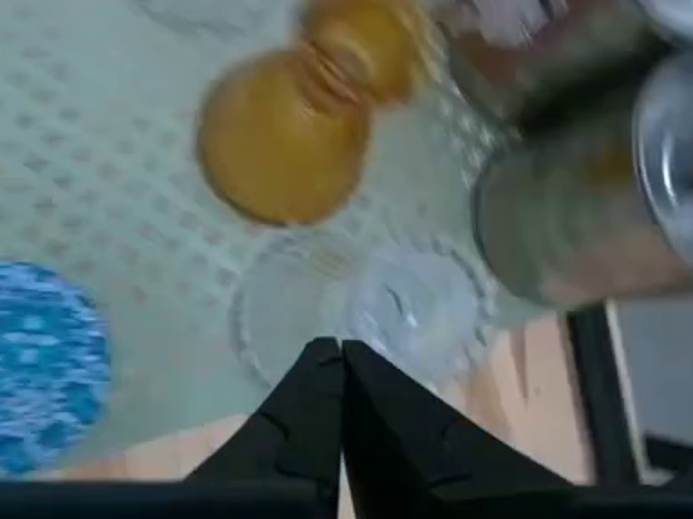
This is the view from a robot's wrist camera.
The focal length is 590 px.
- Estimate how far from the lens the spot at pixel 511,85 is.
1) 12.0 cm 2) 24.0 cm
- 2)
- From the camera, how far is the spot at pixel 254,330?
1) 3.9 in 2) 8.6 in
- 2)
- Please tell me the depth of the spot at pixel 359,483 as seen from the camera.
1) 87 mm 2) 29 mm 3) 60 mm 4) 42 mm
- 1)
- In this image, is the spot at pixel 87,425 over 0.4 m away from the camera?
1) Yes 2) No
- 2)
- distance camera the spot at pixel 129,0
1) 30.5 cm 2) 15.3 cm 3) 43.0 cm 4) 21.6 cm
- 4)
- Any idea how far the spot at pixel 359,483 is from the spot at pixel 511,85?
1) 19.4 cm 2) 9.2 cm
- 1)
